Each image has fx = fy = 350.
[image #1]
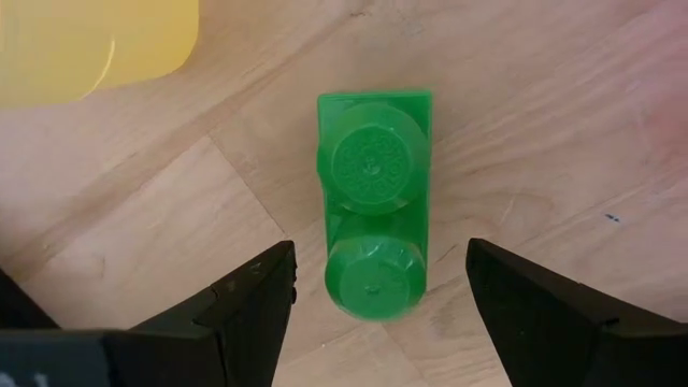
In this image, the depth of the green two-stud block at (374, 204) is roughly 81 mm.
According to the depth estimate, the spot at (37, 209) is 134 mm from the camera.
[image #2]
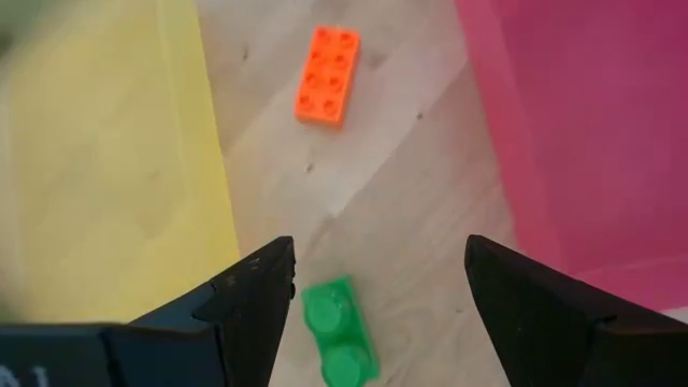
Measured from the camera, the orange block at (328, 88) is 229 mm away.
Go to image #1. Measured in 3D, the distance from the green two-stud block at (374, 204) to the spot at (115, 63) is 67 mm.
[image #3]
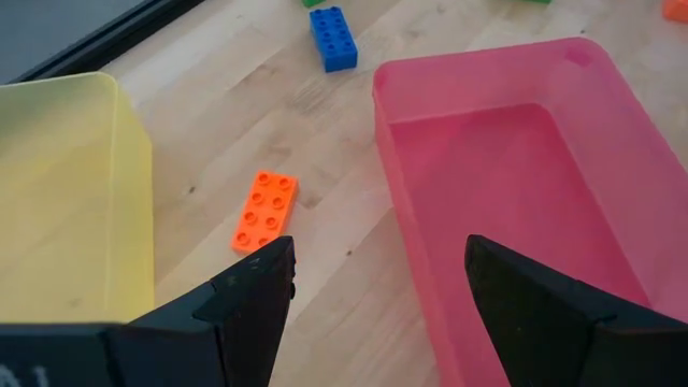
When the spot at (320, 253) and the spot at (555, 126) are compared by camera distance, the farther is the spot at (555, 126).
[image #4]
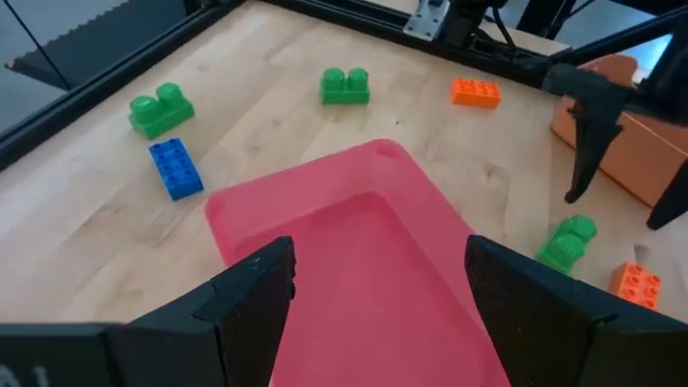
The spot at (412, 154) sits 421 mm from the camera.
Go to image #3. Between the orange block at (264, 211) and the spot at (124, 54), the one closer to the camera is the orange block at (264, 211).
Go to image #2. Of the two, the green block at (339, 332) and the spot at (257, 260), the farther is the green block at (339, 332).
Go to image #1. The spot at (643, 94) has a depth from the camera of 102 mm.
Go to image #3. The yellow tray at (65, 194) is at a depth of 277 mm.
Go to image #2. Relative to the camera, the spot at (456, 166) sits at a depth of 233 mm.
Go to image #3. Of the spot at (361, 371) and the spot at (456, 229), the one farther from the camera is the spot at (456, 229).
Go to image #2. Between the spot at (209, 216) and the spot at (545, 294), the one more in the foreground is the spot at (545, 294).
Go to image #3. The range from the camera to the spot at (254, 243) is 245 mm.
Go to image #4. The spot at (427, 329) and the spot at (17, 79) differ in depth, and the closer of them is the spot at (427, 329).
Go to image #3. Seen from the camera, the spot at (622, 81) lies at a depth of 252 mm.
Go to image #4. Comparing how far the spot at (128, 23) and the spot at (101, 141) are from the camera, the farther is the spot at (128, 23).
